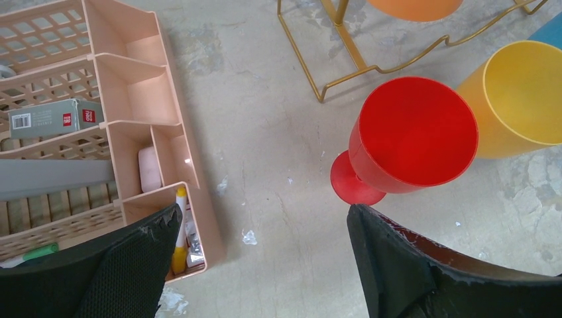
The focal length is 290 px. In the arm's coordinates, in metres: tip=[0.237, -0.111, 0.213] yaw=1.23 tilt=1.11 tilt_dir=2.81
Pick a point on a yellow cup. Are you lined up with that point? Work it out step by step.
Yellow cup: pixel (509, 91)
Where the gripper would land if lowered vertically: (279, 228)
Gap right in the image: about 0.214 m
Gap up in the image: about 0.117 m
Image right, in the arm's axes = (cos(yaw), sin(yaw)) = (cos(1.23), sin(1.23)) = (0.334, 0.942)
Image up, in the arm's axes = (-sin(yaw), cos(yaw)) = (-0.942, 0.334)
Move = gap right * image right + gap up * image up = 0.214 * (0.334, 0.942) + 0.117 * (-0.942, 0.334) = (-0.039, 0.241) m
Goal = tip + move = (0.237, -0.111) + (-0.039, 0.241) = (0.198, 0.130) m
Length of the move = sqrt((-0.039)^2 + 0.241^2) = 0.244 m
Lined up (within 0.02 m)? 0.244 >= 0.02, so no
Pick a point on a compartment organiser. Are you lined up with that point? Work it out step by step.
Compartment organiser: pixel (125, 36)
Where the gripper would land if lowered vertically: (279, 228)
Gap right in the image: about -0.210 m
Gap up in the image: about 0.252 m
Image right, in the arm's axes = (cos(yaw), sin(yaw)) = (cos(1.23), sin(1.23)) = (0.334, 0.942)
Image up, in the arm's axes = (-sin(yaw), cos(yaw)) = (-0.942, 0.334)
Move = gap right * image right + gap up * image up = -0.210 * (0.334, 0.942) + 0.252 * (-0.942, 0.334) = (-0.308, -0.114) m
Goal = tip + move = (0.237, -0.111) + (-0.308, -0.114) = (-0.071, -0.225) m
Length of the move = sqrt((-0.308)^2 + (-0.114)^2) = 0.328 m
Lined up (within 0.02 m)? 0.328 >= 0.02, so no
